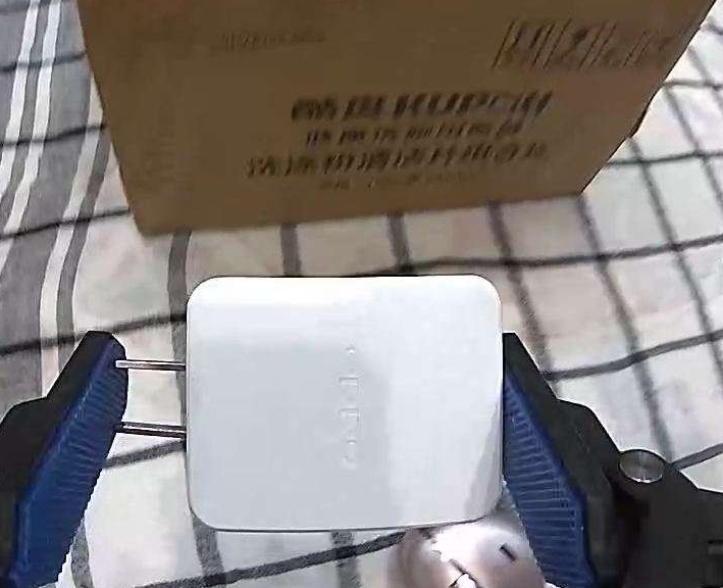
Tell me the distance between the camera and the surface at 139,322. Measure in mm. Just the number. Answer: 261
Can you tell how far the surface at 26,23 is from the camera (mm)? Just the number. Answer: 323
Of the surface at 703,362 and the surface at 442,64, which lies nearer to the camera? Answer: surface at 442,64
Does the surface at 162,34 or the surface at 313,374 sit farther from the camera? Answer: surface at 162,34
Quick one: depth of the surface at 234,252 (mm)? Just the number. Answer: 282
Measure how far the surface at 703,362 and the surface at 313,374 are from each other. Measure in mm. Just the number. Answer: 266
